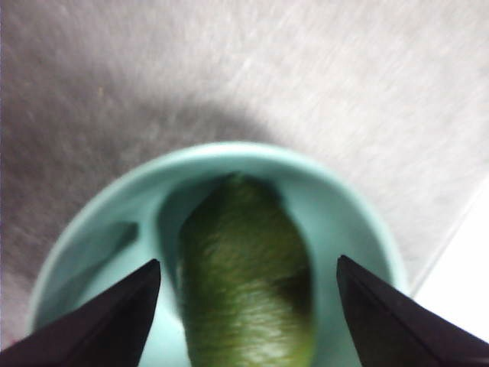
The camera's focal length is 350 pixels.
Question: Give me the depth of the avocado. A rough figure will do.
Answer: 114 mm

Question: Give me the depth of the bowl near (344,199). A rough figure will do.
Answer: 125 mm

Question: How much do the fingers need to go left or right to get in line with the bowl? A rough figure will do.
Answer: right 33 mm

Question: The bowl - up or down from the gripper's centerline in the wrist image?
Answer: up

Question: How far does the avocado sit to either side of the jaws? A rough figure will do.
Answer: left 3 mm

